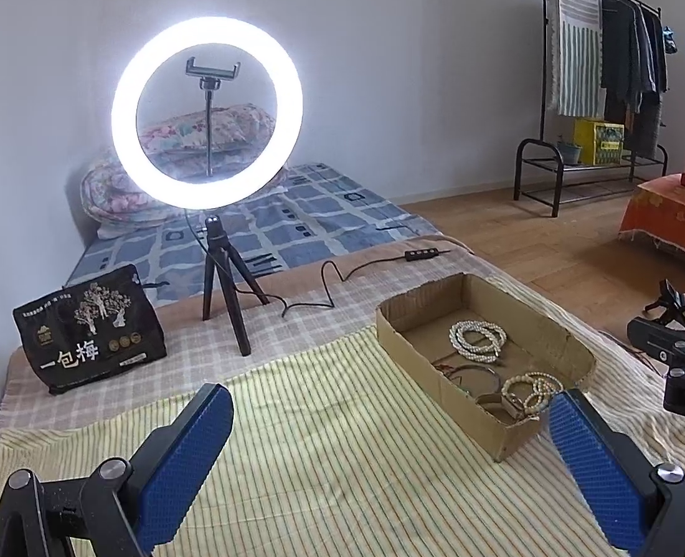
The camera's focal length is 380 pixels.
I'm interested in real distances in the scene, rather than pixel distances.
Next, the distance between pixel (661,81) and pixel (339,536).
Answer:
9.0 ft
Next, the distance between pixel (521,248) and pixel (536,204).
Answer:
2.1 ft
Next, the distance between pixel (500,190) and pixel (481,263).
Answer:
5.6 ft
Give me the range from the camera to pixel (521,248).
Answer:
4.9 ft
